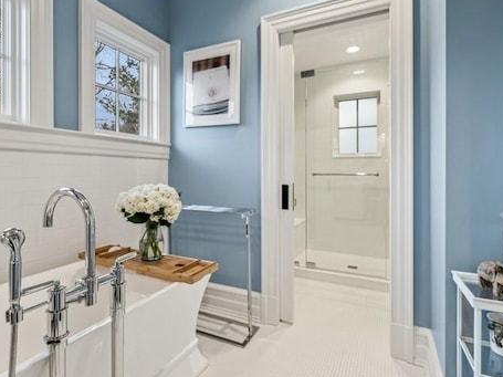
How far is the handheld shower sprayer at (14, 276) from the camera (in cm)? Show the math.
Endpoints: (12, 227), (12, 325)
True size ≈ 28.2 cm
Size in the image = 325 - 227 = 98 px
Focal length ≈ 290 px
Distance = focal length × true size / size in the image = 290 × 28.2 / 98 = 83.4 cm
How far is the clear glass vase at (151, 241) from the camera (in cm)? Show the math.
Endpoints: (151, 221), (150, 262)
True size ≈ 23.5 cm
Size in the image = √((151 - 150)² + (262 - 221)²) = 41 px
Distance = focal length × true size / size in the image = 290 × 23.5 / 41 = 166.2 cm
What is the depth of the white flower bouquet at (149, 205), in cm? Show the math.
Endpoints: (117, 201), (182, 206)
True size ≈ 36.2 cm
Size in the image = √((182 - 117)² + (206 - 201)²) = 65 px
Distance = focal length × true size / size in the image = 290 × 36.2 / 65 = 161.5 cm
